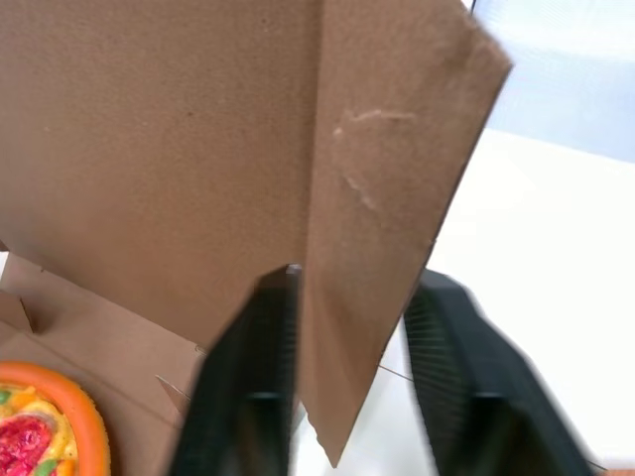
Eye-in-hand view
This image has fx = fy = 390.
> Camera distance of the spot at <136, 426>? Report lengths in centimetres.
roughly 20.7 centimetres
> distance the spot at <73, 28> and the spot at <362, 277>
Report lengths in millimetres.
roughly 96 millimetres
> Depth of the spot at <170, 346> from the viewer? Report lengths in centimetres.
roughly 22.8 centimetres
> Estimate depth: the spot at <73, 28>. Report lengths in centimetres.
roughly 9.9 centimetres
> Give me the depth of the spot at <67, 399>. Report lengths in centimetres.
roughly 20.1 centimetres
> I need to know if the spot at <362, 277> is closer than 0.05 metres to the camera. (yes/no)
no
